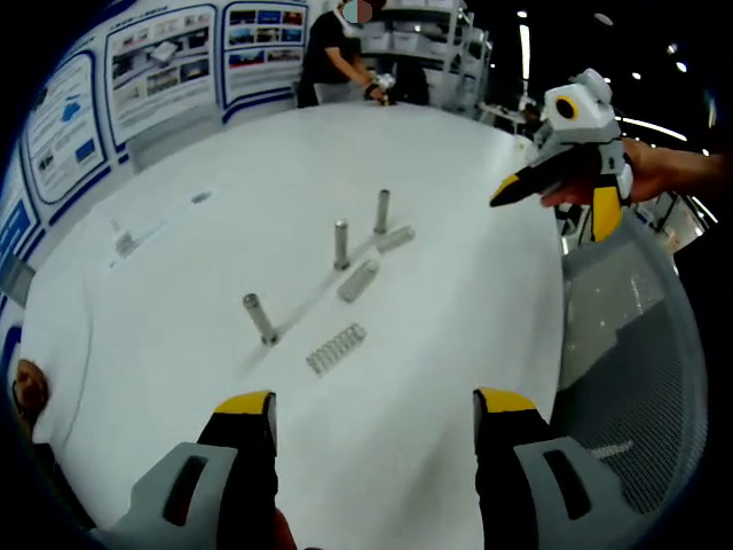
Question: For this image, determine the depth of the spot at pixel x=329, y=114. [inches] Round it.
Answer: 34 inches

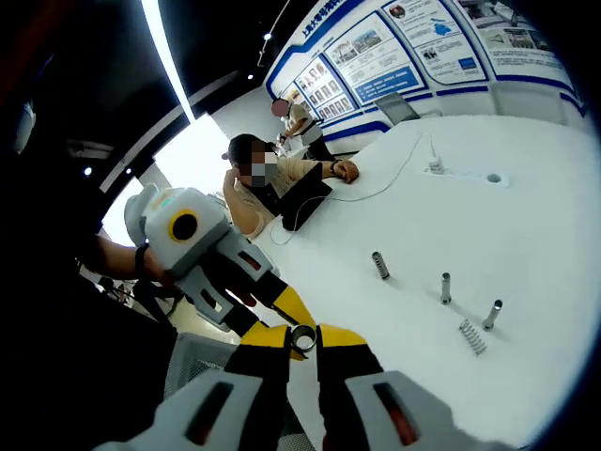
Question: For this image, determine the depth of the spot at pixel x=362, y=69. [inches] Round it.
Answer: 70 inches

